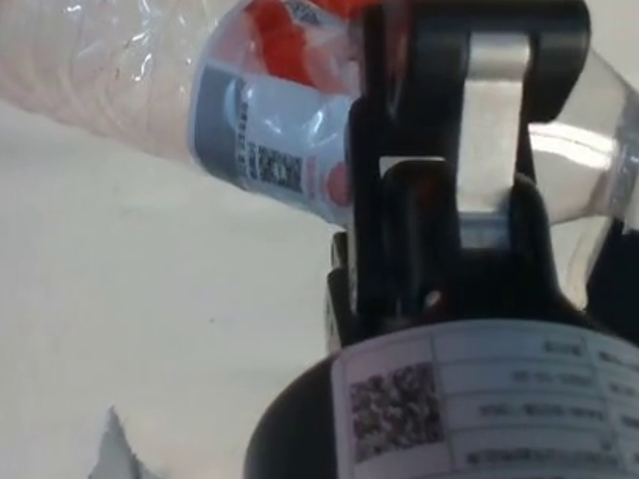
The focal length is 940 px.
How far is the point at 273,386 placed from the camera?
0.771 metres

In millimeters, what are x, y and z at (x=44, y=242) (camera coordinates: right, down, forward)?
(-163, 2, 555)

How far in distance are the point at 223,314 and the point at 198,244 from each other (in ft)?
0.265

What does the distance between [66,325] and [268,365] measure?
18.6 centimetres

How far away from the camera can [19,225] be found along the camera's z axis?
53.7cm

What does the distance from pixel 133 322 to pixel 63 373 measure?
2.43 inches

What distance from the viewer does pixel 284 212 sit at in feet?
2.052

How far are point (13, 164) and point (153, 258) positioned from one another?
12.7 cm

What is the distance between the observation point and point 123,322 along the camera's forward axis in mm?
637

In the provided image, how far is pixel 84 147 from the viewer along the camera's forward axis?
516 mm

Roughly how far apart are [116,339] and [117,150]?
16.9 cm

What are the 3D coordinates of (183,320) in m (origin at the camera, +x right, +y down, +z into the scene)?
(-0.096, 0.057, 0.662)

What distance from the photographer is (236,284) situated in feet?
2.160

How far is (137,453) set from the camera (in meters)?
0.748

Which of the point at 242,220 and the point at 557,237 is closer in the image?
the point at 242,220

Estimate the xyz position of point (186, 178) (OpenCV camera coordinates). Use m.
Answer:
(-0.080, -0.037, 0.567)

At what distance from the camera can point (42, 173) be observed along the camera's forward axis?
51.7 centimetres

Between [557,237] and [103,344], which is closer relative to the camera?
[103,344]

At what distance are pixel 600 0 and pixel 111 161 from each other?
0.325 meters

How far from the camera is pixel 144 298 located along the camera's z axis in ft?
2.062
